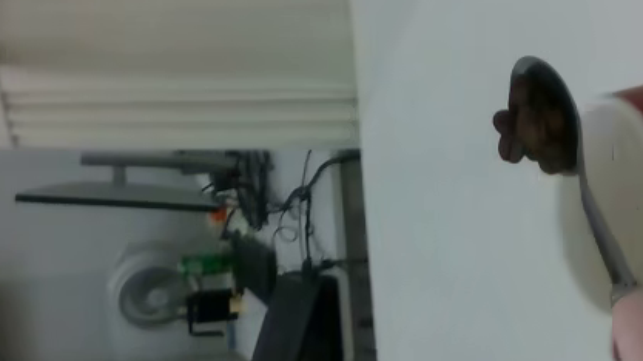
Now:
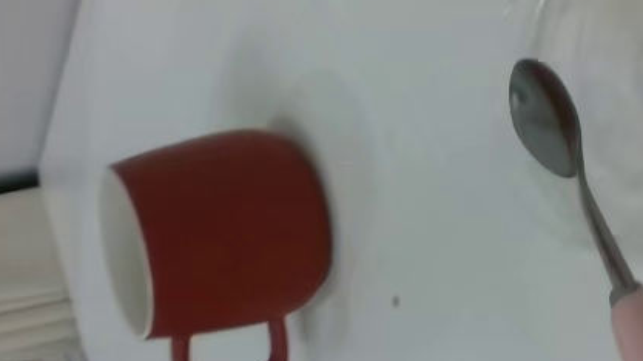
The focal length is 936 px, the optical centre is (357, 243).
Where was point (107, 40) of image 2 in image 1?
out of view
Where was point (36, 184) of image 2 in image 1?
out of view
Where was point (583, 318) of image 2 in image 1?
out of view
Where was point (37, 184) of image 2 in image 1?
out of view
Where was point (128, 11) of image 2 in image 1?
out of view
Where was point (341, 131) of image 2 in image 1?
out of view
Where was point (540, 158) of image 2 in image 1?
out of view
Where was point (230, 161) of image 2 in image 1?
out of view
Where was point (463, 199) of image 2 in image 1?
out of view
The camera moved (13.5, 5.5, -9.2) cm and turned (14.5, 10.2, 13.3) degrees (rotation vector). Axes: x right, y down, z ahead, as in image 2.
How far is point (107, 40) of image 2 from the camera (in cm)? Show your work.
Same point in image 1: out of view, so can't triangulate
Depth by eye ≈ 68.7 cm
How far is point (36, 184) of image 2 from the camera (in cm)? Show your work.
Same point in image 1: out of view, so can't triangulate
Depth by eye ≈ 103.8 cm
